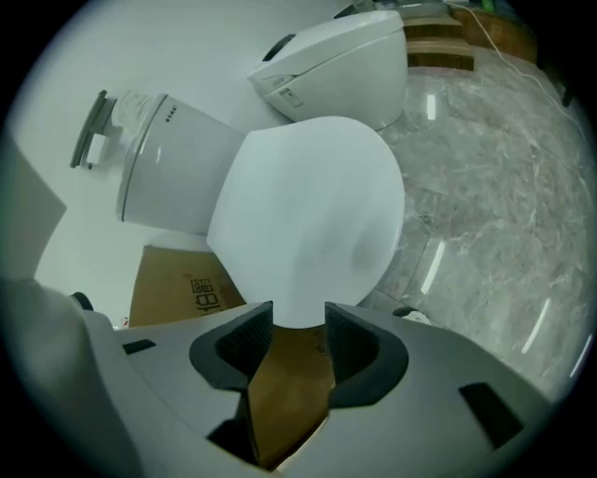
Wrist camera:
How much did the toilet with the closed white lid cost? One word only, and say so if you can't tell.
Unknown

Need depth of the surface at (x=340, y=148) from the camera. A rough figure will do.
17 centimeters

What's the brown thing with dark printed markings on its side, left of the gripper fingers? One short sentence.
It's a cardboard box.

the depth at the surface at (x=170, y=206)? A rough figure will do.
30 centimeters

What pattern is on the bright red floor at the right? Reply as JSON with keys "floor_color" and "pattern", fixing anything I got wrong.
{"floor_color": "gray, not red", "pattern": "marble-like veining"}

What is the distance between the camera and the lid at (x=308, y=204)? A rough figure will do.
19 centimeters

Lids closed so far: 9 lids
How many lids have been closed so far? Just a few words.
9 lids so far

